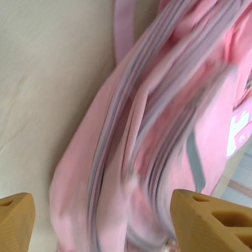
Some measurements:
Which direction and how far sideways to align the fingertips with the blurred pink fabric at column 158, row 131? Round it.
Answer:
0.04m right
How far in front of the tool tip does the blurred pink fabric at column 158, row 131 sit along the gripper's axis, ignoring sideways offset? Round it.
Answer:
0.08m
